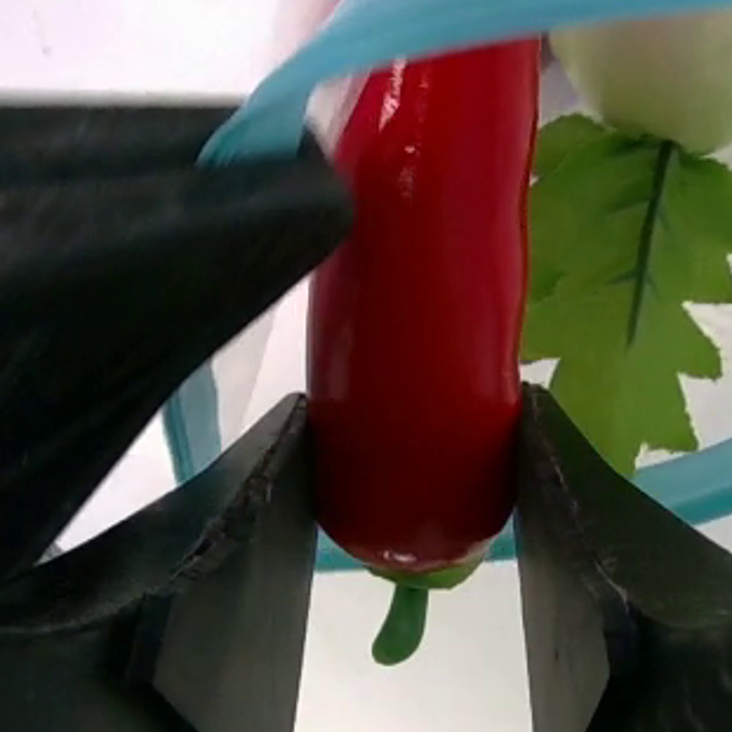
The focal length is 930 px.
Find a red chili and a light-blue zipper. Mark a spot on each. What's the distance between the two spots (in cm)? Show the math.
Red chili: at (417, 302), depth ≈ 11.8 cm
Light-blue zipper: at (417, 1), depth ≈ 11.0 cm
Difference across the image ≈ 3.6 cm
Depth difference = 11.8 - 11.0 = 0.8 cm
Total distance = sqrt(difference across the image^2 + depth difference^2) = sqrt(3.6^2 + 0.8^2) = 3.7 cm
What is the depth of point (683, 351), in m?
0.163
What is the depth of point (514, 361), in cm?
12.8
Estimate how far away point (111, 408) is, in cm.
9.9
